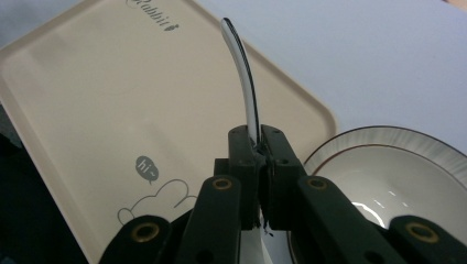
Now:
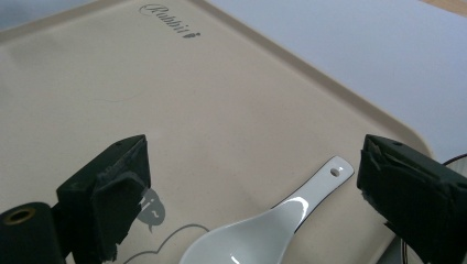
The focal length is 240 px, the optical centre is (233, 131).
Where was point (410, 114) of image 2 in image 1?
[338, 93]
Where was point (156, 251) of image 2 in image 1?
[155, 195]
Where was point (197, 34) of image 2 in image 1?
[176, 26]
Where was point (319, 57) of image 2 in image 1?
[277, 43]
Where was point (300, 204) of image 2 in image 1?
hidden
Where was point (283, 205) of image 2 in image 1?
hidden
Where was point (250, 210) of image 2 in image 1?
[212, 169]
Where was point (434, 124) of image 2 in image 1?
[354, 101]
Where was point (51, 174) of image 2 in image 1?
[84, 151]
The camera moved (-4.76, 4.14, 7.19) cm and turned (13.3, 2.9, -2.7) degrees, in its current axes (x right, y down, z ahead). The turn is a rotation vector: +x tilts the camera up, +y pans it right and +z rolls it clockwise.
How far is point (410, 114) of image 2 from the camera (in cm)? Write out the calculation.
Match in image 1: (338, 93)
Lens distortion: small
Without the rotation = (338, 93) rotated by (-13.3, -2.9, 2.7) degrees = (323, 154)
Parallax in x = 323 - 410 = -87 px
Pixels from centre = 323 - 233 = 90 px
Depth = (focal length * move right - pixels from centre * move ahead) / parallax = (240 * (-4.76) - 90 * 7.19) / (-87) = (-1142.4 - 647.1) / (-87) = -1789.5 / (-87) = 20.6 cm
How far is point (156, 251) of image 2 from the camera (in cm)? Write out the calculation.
Match in image 1: (155, 195)
Lens distortion: small
Without the rotation = (155, 195) rotated by (-13.3, -2.9, 2.7) degrees = (128, 257)
Parallax in x = 128 - 156 = -28 px
Pixels from centre = 128 - 233 = -105 px
Depth = (focal length * move right - pixels from centre * move ahead) / parallax = (240 * (-4.76) - (-105) * 7.19) / (-28) = (-1142.4 - (-754.95)) / (-28) = -387.45 / (-28) = 13.8 cm
